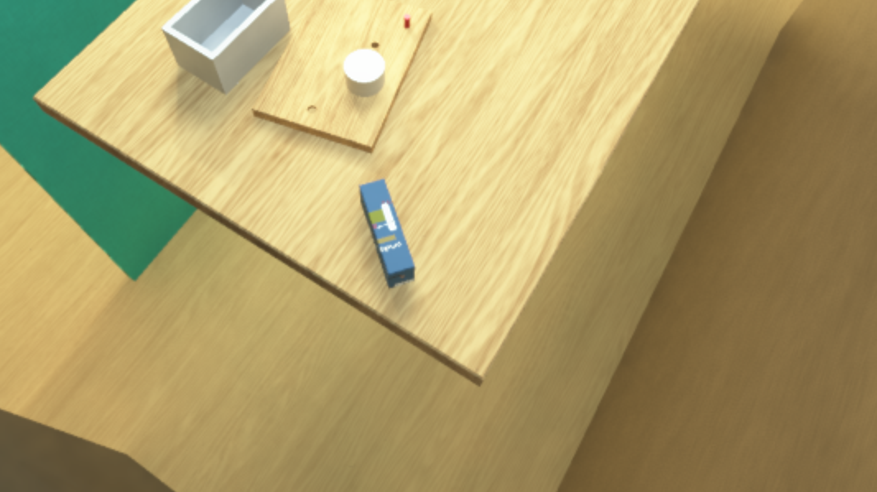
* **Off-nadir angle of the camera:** 23 deg
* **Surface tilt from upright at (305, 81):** 90 deg
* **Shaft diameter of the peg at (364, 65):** 1.6 inches
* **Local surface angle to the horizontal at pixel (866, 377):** 90 deg
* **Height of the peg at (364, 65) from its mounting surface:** 1.0 inches
